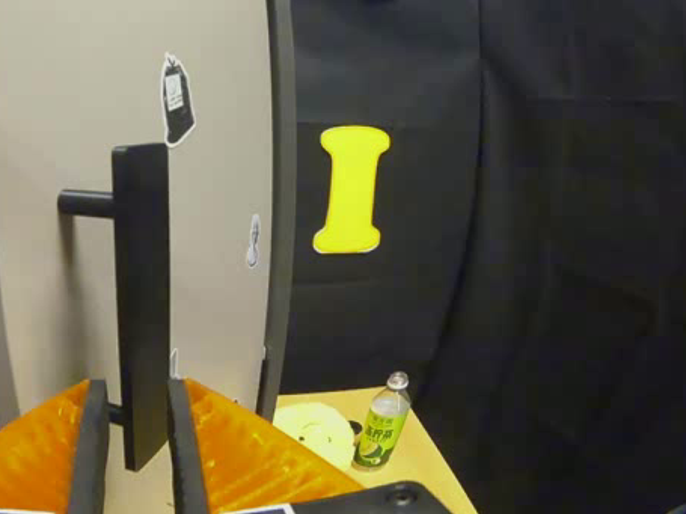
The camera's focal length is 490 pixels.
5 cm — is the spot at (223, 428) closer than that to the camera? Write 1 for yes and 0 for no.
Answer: 0
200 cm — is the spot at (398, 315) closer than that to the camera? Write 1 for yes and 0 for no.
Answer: 1
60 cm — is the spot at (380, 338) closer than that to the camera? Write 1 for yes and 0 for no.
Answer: 0
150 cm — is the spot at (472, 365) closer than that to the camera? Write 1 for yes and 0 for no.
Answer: 1
